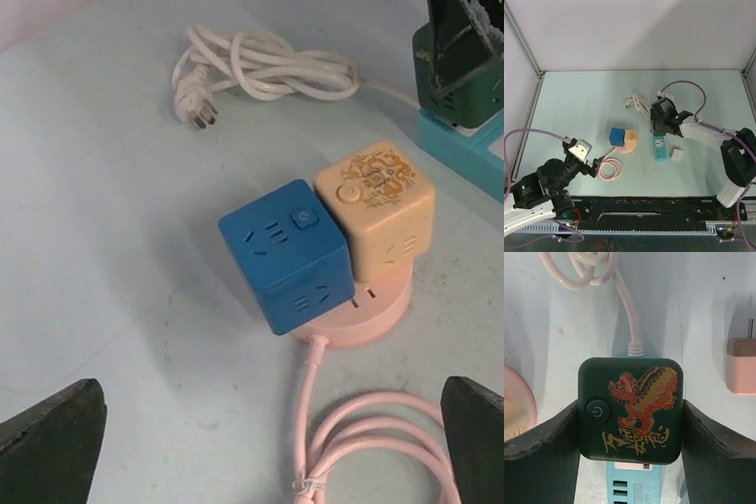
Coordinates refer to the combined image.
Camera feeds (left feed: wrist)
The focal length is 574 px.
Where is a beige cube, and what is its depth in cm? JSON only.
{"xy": [375, 200], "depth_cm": 32.6}
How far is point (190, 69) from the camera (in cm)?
50.1
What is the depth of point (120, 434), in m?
0.383
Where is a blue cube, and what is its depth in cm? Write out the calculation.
Location: (286, 253)
Edges: (263, 195), (324, 313)
Size in the image = sqrt((324 - 263)**2 + (313 - 195)**2) = 133 px
True size ~ 8.0 cm
Depth = focal length * true size / size in the image = 574 * 8.0 / 133 = 34.5 cm
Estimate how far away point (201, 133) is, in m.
0.500
